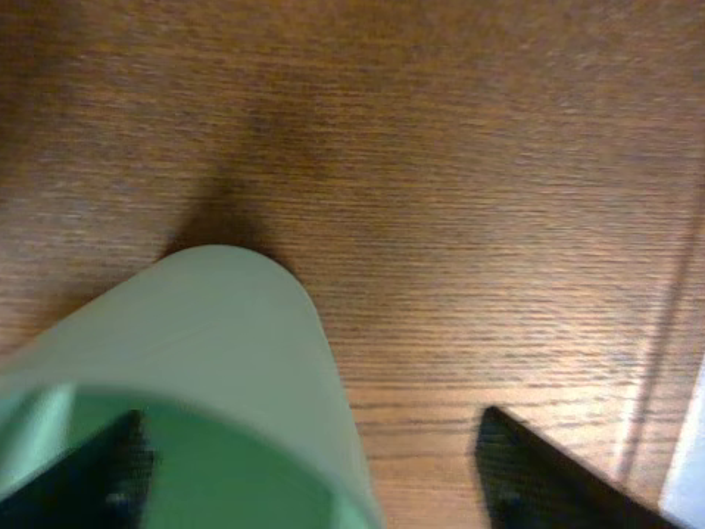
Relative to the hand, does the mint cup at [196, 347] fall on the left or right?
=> I'd say left.
